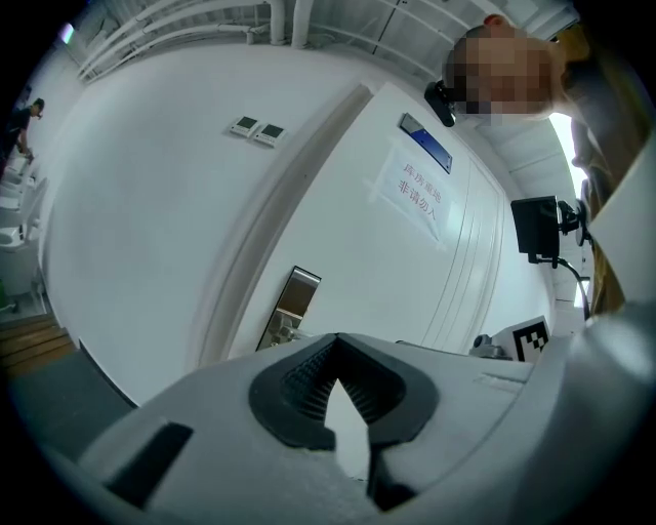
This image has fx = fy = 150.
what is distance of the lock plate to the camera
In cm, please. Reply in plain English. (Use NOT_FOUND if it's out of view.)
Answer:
About 34.7 cm.
